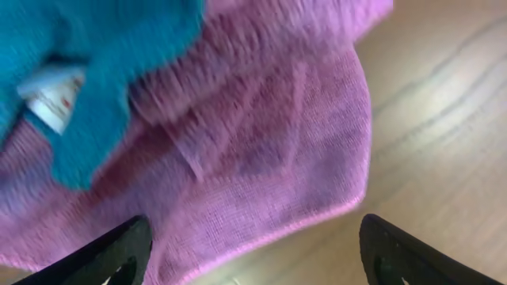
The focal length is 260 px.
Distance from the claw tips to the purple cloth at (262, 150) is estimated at 44 millimetres.
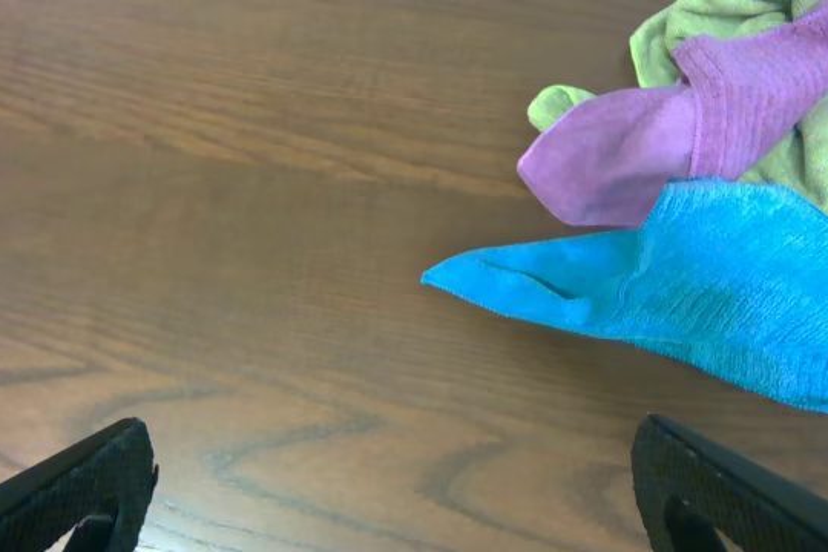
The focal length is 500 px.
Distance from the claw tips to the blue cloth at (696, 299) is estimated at 319 millimetres.
